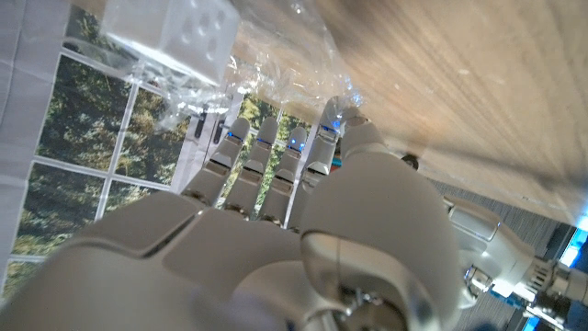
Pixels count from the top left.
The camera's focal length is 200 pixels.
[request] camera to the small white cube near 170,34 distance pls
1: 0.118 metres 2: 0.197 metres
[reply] 1: 0.118 metres
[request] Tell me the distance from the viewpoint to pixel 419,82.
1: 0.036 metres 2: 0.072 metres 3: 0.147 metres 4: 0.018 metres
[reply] 3: 0.147 metres
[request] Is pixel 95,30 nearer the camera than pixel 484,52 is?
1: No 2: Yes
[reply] 1: No
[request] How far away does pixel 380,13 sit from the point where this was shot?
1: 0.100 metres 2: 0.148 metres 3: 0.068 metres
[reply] 1: 0.100 metres
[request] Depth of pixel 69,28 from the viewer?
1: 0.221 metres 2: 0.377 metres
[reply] 2: 0.377 metres
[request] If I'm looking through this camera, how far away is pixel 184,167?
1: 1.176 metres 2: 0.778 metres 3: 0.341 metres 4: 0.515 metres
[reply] 4: 0.515 metres
